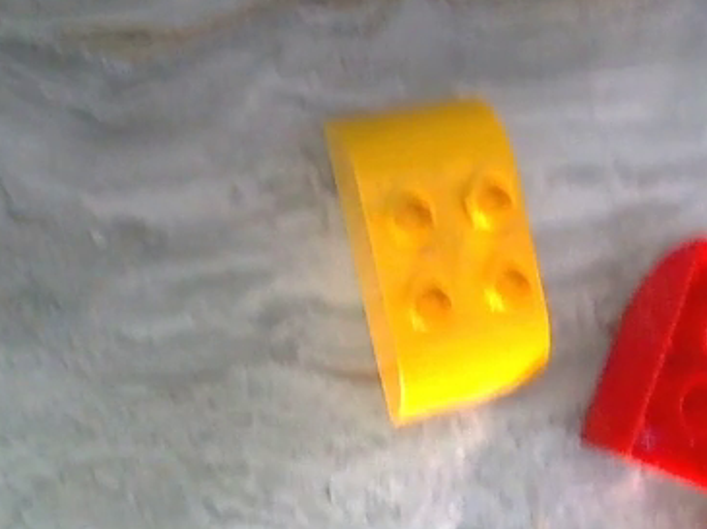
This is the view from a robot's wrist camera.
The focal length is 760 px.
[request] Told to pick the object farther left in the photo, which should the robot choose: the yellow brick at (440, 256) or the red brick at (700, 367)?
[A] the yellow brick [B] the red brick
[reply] [A] the yellow brick
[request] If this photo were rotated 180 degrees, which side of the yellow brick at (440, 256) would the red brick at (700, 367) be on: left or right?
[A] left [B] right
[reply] [A] left
